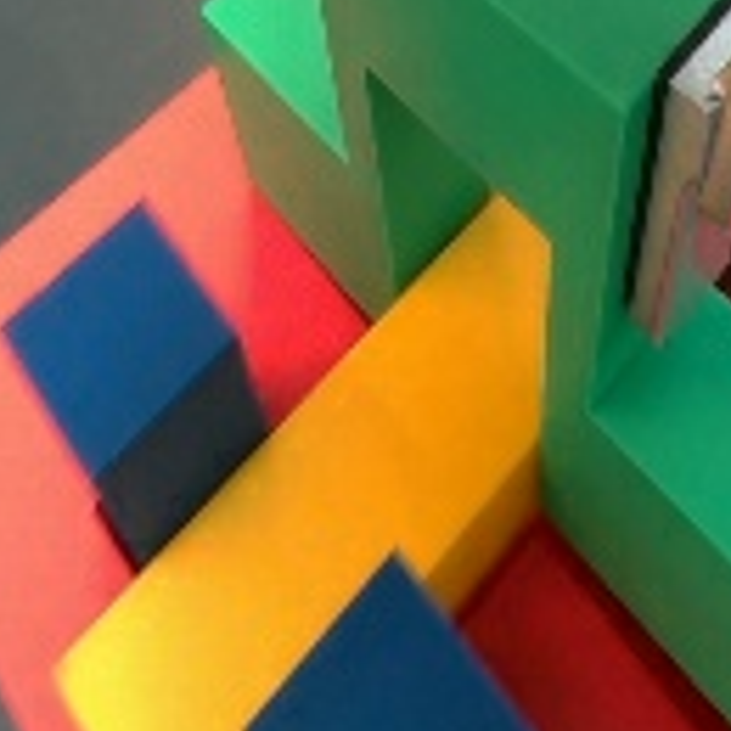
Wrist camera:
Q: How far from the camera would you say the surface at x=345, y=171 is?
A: The surface at x=345, y=171 sits about 17.6 cm away.
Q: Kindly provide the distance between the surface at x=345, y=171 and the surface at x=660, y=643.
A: ~9.4 cm
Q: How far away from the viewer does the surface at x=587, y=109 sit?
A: 10.3 cm or so.
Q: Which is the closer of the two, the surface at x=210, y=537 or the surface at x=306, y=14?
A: It's the surface at x=210, y=537.
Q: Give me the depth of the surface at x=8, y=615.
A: It's 19.5 cm away.
